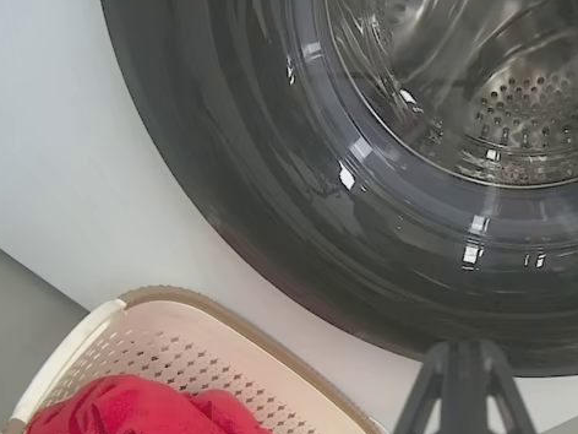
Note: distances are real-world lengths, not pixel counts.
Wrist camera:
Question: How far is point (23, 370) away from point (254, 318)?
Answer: About 19.6 centimeters.

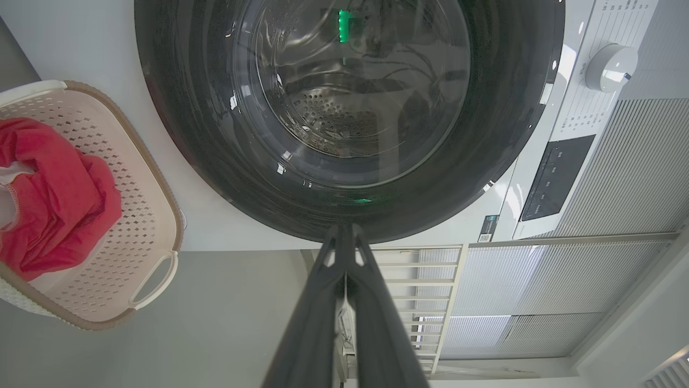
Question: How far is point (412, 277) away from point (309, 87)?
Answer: About 189.2 centimeters.

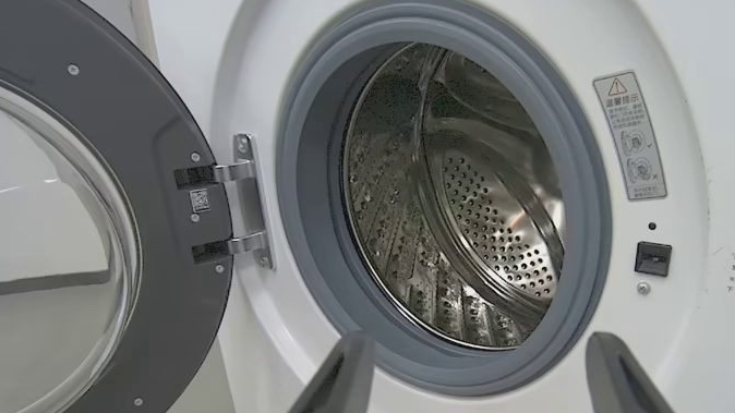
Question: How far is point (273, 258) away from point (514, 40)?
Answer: About 35.7 centimeters.

